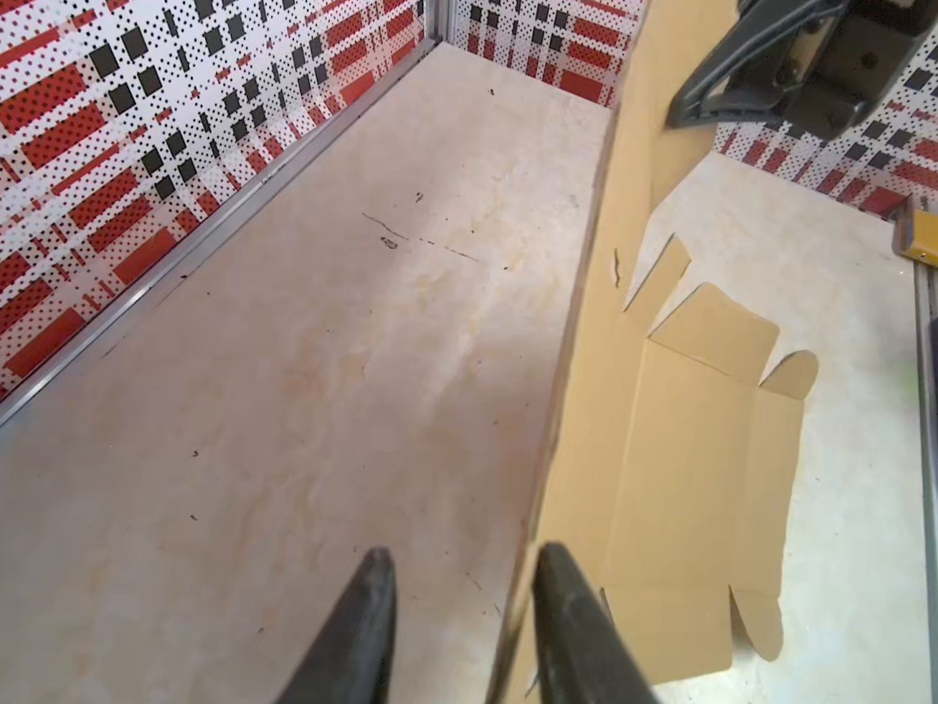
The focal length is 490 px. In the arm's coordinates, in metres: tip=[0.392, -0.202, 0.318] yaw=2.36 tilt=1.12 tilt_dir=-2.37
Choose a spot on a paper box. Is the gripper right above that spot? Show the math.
Paper box: at (683, 454)
Where the gripper would land: (446, 661)
Gap right in the image ≈ 0.155 m
Gap up in the image ≈ 0.100 m
Image right, in the arm's axes = (cos(yaw), sin(yaw)) = (cos(2.36), sin(2.36)) = (-0.710, 0.704)
Image up, in the arm's axes = (-sin(yaw), cos(yaw)) = (-0.704, -0.710)
Move = gap right × image right + gap up × image up = 0.155 × (-0.710, 0.704) + 0.100 × (-0.704, -0.710) = (-0.180, 0.038) m
Goal = tip + move = (0.392, -0.202) + (-0.180, 0.038) = (0.212, -0.164) m
Distance to move = √((-0.180)² + 0.038²) = 0.184 m
Lined up (within 0.02 m)? 0.184 ≥ 0.02, so no
